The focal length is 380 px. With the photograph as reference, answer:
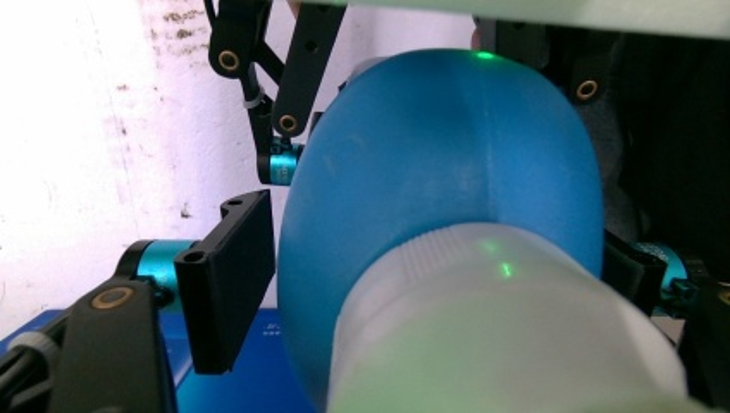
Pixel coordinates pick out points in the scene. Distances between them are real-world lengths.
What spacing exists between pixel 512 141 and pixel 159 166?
0.947 feet

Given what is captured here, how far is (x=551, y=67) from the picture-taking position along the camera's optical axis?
0.111 m

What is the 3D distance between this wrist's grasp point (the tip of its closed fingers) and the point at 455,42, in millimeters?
211

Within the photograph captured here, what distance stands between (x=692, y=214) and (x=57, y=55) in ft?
1.639

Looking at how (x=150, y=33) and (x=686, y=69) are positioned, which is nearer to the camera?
(x=150, y=33)

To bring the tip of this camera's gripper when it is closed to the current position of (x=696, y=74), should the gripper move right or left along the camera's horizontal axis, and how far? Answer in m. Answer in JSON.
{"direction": "right", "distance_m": 0.243}

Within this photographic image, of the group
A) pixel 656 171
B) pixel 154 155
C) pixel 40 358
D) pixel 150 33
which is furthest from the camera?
pixel 656 171

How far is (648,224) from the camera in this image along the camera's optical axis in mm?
362

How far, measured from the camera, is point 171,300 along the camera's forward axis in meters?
0.086

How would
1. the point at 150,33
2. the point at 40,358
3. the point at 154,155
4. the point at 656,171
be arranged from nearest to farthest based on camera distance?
1. the point at 40,358
2. the point at 150,33
3. the point at 154,155
4. the point at 656,171

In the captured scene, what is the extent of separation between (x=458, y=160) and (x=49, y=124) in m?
0.331

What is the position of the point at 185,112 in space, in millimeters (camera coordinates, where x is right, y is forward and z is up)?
(-135, 279, 70)

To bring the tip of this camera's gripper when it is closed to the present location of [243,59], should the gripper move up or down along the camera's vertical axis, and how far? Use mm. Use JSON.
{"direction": "up", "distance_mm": 43}

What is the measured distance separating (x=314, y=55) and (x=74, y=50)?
260mm

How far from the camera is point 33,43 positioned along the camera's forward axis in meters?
0.261

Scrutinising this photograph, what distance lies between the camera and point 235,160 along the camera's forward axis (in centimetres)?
29.1

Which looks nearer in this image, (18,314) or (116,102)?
(116,102)

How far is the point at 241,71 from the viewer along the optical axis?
0.106 m

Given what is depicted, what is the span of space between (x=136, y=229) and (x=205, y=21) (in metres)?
0.172

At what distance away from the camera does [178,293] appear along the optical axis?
8.5 cm

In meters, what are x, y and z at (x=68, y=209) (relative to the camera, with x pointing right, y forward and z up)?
(-0.237, 0.296, -0.002)

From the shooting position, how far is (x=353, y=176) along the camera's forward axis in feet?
0.247

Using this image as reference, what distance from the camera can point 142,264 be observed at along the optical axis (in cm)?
8.8

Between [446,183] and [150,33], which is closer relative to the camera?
[446,183]

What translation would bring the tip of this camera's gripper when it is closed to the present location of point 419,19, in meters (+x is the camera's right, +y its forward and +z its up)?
(0.029, 0.156, 0.136)

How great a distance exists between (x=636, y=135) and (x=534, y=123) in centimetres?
33.4

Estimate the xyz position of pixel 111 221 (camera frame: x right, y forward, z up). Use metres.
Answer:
(-0.206, 0.300, -0.012)
